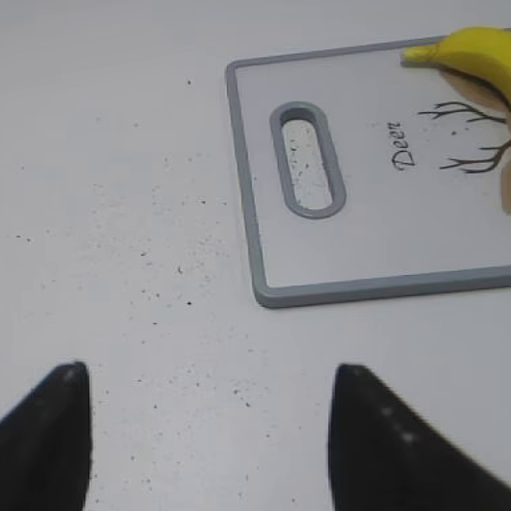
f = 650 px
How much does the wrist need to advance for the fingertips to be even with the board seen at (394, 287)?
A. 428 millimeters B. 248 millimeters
B
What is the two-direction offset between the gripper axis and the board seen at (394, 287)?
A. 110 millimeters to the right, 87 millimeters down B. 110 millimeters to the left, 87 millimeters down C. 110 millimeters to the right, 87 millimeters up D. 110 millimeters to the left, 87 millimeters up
A
